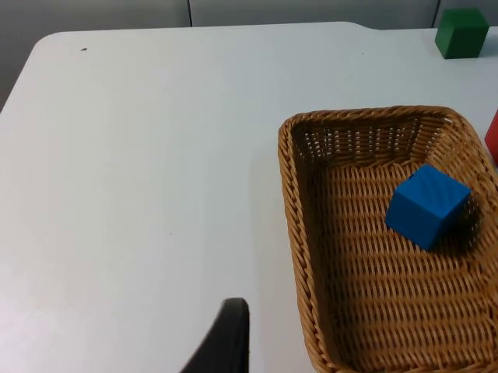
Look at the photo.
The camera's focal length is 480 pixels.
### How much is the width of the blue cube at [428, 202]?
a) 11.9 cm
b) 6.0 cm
b)

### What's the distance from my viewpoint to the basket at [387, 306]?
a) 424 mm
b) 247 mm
a)

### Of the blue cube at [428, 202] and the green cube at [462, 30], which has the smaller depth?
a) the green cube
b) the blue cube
b)

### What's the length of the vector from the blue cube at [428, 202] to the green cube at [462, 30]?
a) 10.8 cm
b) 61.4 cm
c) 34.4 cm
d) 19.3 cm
c)

